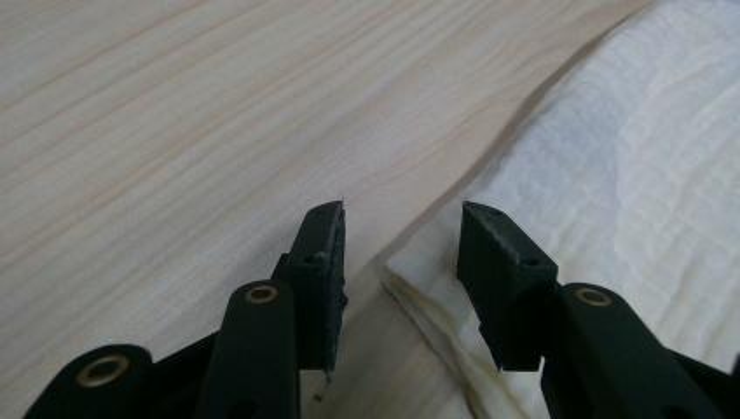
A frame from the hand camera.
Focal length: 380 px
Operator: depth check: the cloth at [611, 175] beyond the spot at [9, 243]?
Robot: Yes
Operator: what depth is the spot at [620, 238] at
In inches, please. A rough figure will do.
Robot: Approximately 5 inches
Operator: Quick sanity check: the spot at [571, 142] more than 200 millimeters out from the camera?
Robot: No
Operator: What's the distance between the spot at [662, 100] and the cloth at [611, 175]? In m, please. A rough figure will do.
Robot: Approximately 0.05 meters
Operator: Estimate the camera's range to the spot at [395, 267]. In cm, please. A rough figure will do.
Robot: Approximately 12 centimeters
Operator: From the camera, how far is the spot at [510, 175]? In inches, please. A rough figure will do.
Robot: Approximately 5 inches
